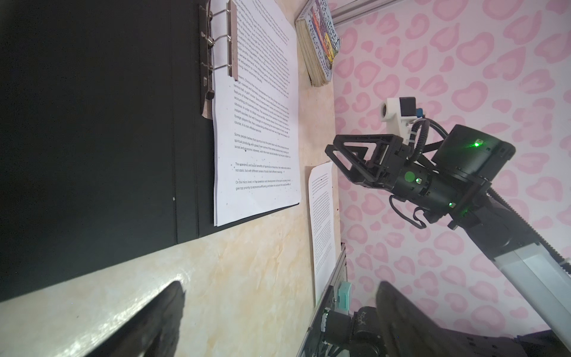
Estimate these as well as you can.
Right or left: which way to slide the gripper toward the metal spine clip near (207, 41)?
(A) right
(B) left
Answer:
B
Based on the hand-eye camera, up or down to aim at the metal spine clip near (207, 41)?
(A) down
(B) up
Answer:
B
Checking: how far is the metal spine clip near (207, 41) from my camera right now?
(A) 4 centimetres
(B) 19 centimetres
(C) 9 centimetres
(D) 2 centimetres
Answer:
B
